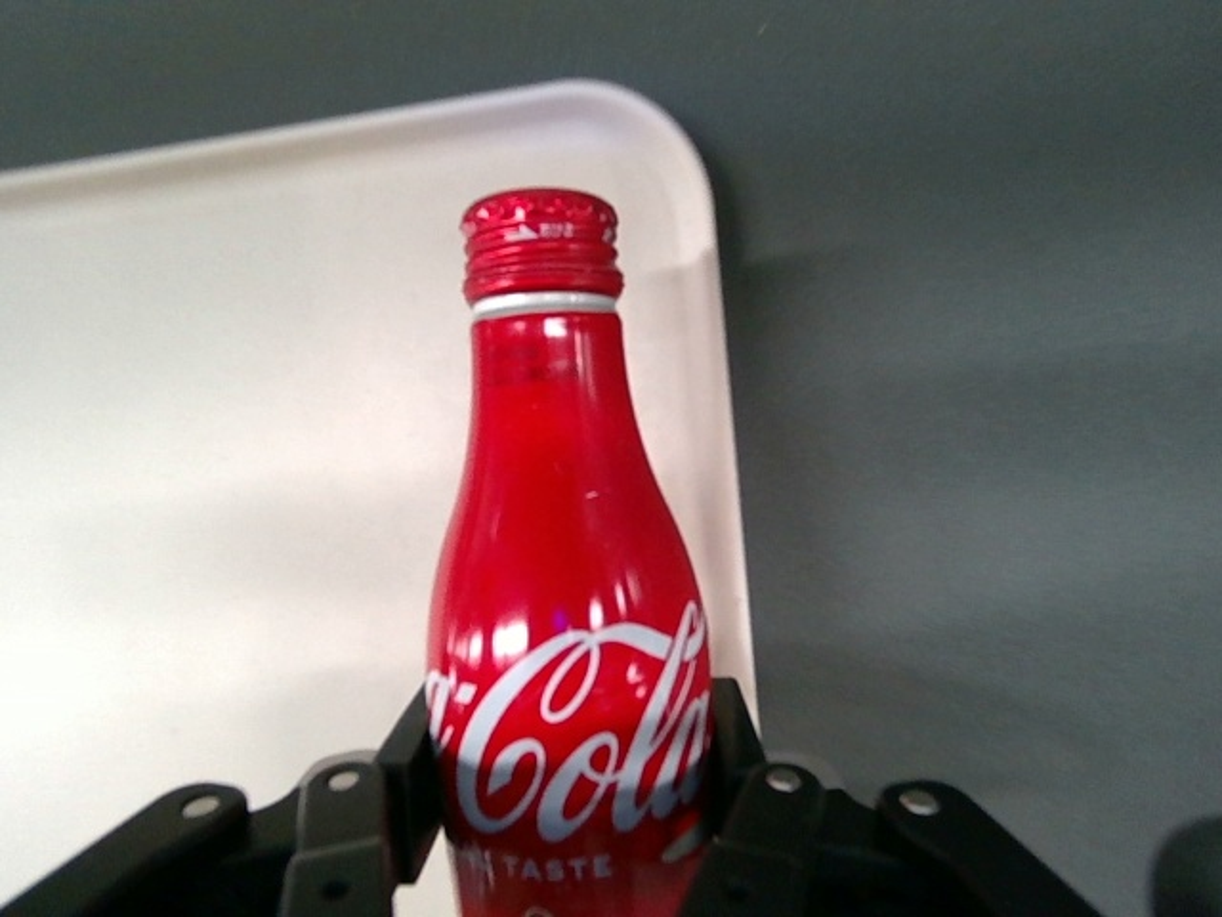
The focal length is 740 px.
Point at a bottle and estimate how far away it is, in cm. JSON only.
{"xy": [566, 688], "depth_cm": 10.6}
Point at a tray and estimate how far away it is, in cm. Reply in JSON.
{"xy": [235, 319], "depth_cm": 20.8}
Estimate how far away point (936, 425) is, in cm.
18.9
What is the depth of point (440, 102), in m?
0.196
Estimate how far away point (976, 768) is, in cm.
19.6
